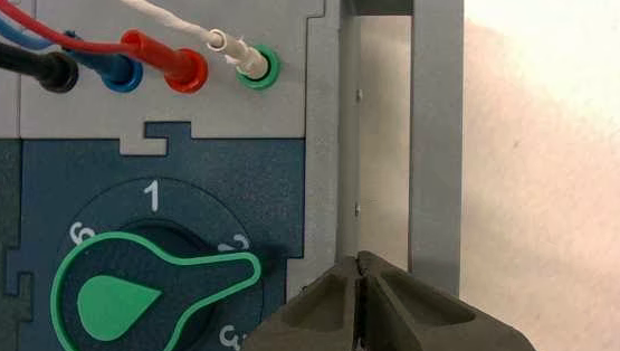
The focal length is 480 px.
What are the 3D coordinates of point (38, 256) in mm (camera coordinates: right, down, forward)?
(-87, 26, 156)

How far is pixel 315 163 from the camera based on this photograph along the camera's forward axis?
143mm

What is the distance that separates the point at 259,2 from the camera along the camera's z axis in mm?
147

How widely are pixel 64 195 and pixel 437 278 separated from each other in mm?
121

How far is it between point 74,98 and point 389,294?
0.119 meters

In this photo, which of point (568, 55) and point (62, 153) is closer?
point (62, 153)

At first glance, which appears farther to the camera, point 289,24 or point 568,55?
point 568,55

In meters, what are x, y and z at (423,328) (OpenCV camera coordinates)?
(0.021, 0.028, 0.086)

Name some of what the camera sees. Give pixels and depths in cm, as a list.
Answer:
- knob [139, 300]: 13.7 cm

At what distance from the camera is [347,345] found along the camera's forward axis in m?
0.080

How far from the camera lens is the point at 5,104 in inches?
6.34

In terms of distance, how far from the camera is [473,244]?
0.217 meters

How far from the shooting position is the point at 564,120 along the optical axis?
0.685 feet

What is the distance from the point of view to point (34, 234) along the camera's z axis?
0.157m

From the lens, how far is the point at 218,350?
0.145m

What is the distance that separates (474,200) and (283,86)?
0.117 meters

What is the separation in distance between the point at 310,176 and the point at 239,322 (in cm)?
4.9
